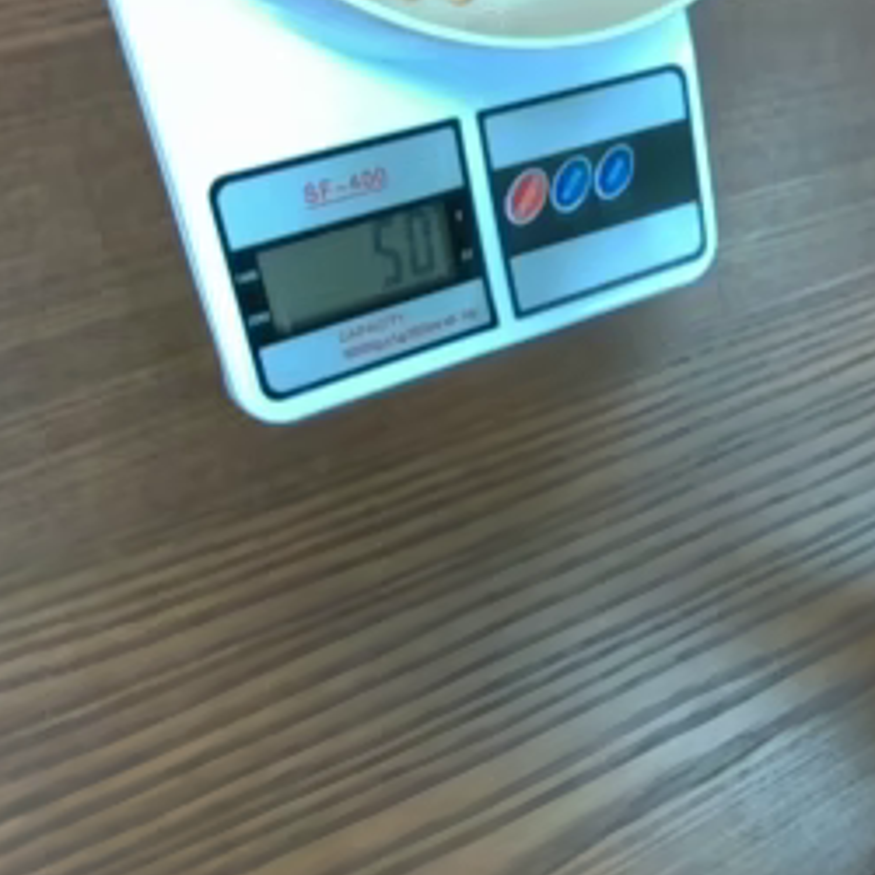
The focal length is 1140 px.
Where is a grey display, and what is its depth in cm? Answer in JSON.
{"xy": [372, 260], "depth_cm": 28.6}
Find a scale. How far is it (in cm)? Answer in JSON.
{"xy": [442, 201], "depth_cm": 29.1}
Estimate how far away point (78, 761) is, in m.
0.286
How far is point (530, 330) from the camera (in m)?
0.314
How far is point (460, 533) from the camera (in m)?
0.327
